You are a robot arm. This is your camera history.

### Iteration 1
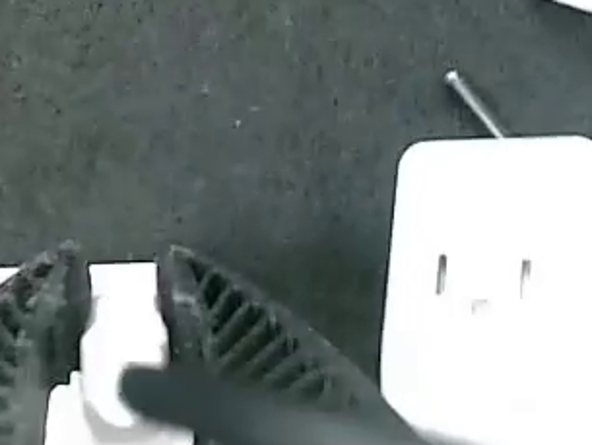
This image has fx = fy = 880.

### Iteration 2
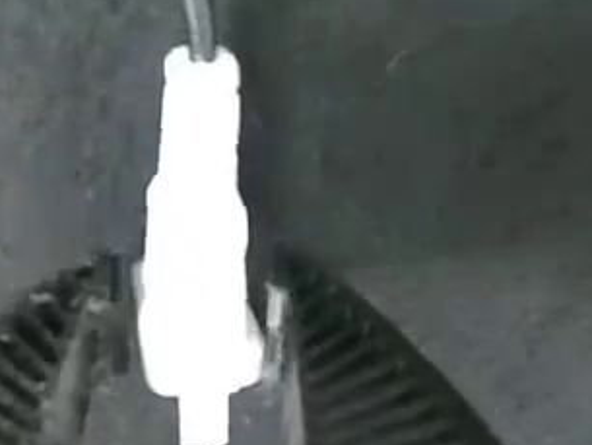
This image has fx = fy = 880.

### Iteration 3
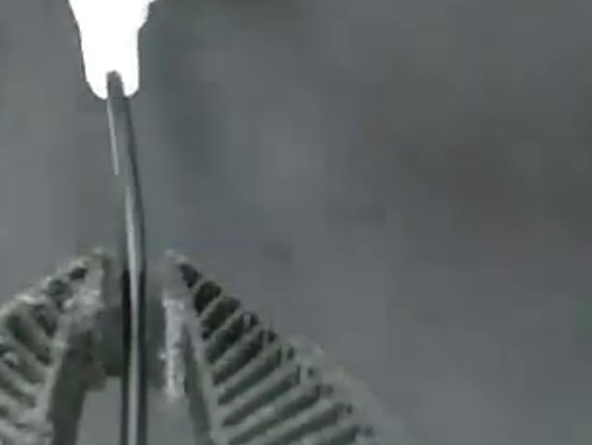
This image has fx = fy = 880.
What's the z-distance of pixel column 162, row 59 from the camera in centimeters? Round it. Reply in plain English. I'd estimate 19 cm.
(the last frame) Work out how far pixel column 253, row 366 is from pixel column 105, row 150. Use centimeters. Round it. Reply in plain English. About 10 cm.
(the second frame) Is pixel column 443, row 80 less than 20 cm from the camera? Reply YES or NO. YES
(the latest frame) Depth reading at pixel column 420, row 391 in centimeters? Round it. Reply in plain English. Depth: 22 cm.
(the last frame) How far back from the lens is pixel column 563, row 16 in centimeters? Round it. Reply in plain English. Around 20 cm.
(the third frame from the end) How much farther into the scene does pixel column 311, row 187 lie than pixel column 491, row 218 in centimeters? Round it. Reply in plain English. Depth difference is 2 cm.
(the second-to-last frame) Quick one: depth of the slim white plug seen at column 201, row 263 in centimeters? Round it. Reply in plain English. The camera is 11 cm from the slim white plug seen at column 201, row 263.
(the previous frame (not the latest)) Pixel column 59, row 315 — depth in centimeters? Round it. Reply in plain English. Approximately 11 cm.
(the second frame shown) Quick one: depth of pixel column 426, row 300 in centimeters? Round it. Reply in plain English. 14 cm from the camera.
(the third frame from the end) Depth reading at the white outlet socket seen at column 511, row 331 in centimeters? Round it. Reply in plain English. It's 12 cm away.
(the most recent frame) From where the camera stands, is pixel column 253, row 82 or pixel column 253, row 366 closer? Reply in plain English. That's pixel column 253, row 366.
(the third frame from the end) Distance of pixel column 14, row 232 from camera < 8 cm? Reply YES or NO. NO
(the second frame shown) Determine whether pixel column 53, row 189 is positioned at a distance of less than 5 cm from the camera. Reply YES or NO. NO
